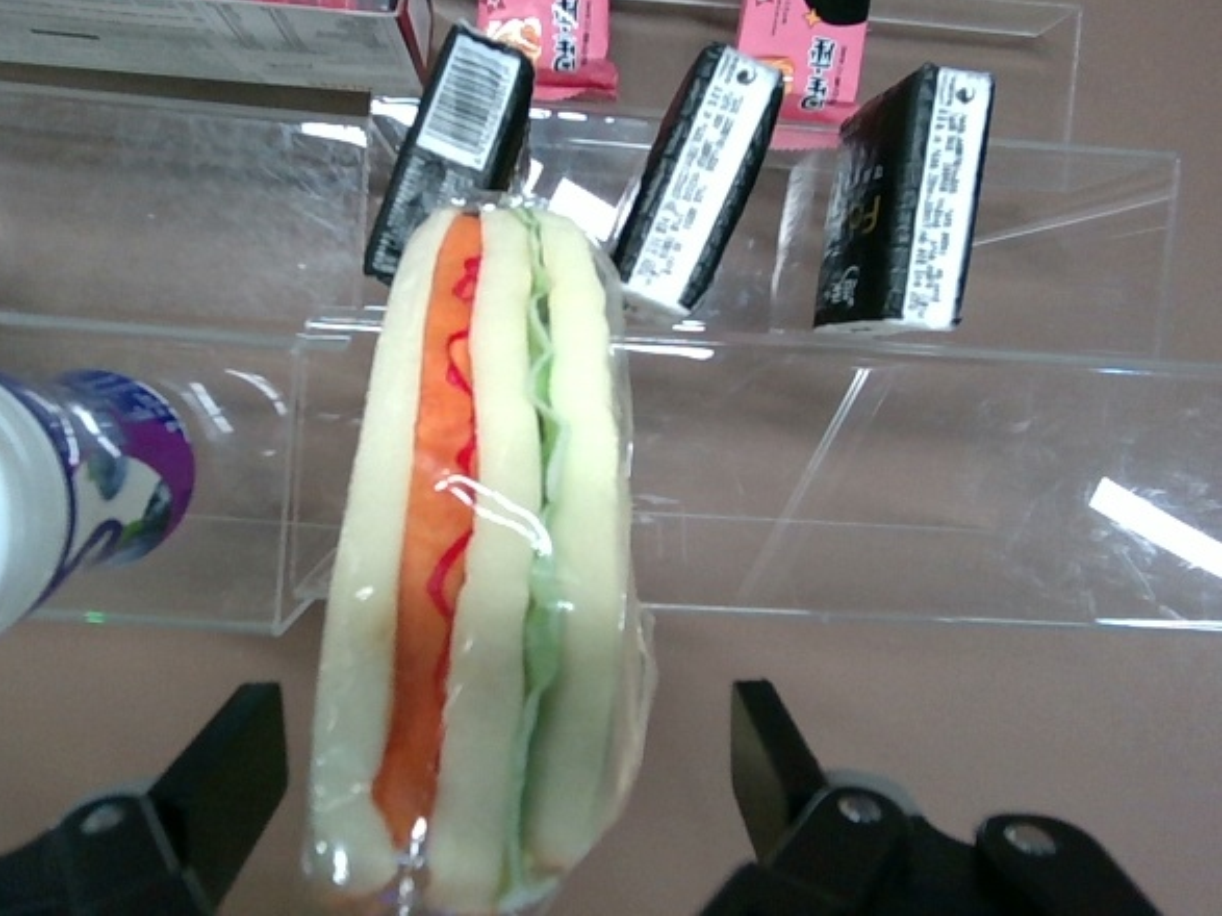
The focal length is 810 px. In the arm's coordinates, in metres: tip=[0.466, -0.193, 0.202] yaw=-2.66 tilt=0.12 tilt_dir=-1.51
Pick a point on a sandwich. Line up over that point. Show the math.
Sandwich: pixel (484, 660)
Spot straight below the gripper: (514, 693)
Error right in the picture ≈ -0.005 m
Error up in the picture ≈ 0.015 m
Picture right, in the arm's axes = (cos(yaw), sin(yaw)) = (cos(-2.66), sin(-2.66)) = (-0.886, -0.463)
Picture up, in the arm's axes = (-sin(yaw), cos(yaw)) = (0.463, -0.886)
Move = error right × picture right + error up × picture up = -0.005 × (-0.886, -0.463) + 0.015 × (0.463, -0.886) = (0.011, -0.011) m
Target = tip + move = (0.466, -0.193) + (0.011, -0.011) = (0.477, -0.204) m
Length of the move = √(0.011² + (-0.011)²) = 0.016 m
Lined up already (within 0.02 m)? 0.016 < 0.02, so yes
